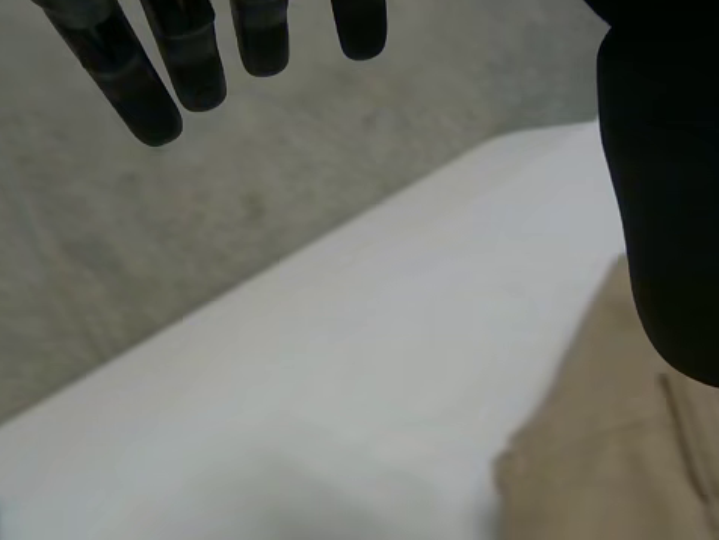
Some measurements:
[request] Is point [82, 171] in front of point [420, 434], as seen from the camera?
A: No
B: Yes
[reply] A
[request] Is point [440, 403] in front of point [275, 375], as seen from the camera?
A: Yes
B: No
[reply] A
[request] Is point [328, 136] in front of point [304, 276], as seen from the camera?
A: Yes
B: No
[reply] B
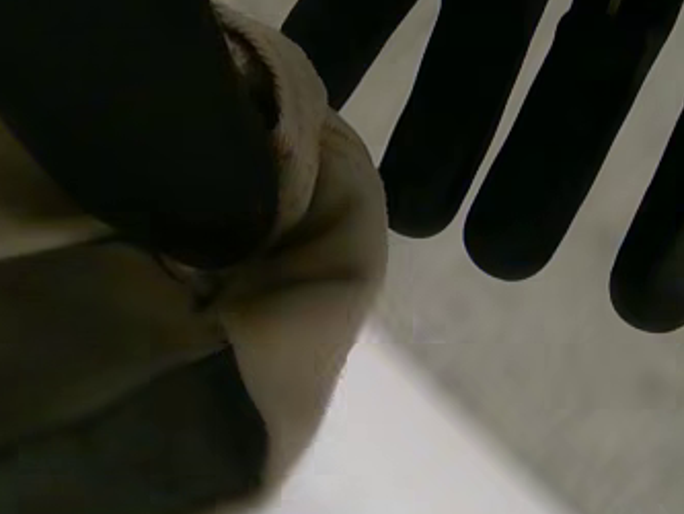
[request] Is point [378, 404] in front of point [270, 15], as seen from the camera?
A: Yes
B: No
[reply] A
[request] Is point [401, 430] in front of point [325, 457], as seen from the camera?
A: No
B: Yes
[reply] A
